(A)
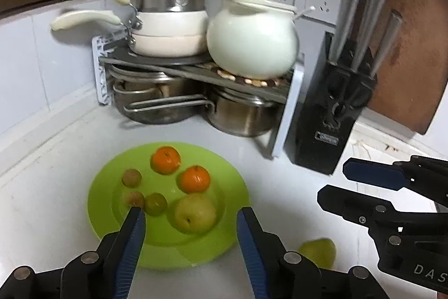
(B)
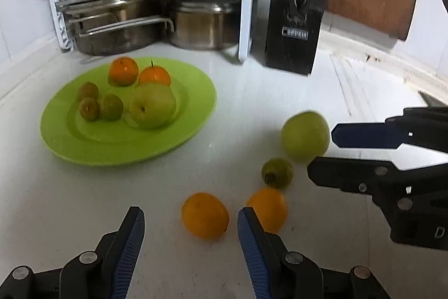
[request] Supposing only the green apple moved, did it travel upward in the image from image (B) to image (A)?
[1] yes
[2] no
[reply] 2
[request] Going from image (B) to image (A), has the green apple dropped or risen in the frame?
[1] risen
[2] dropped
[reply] 2
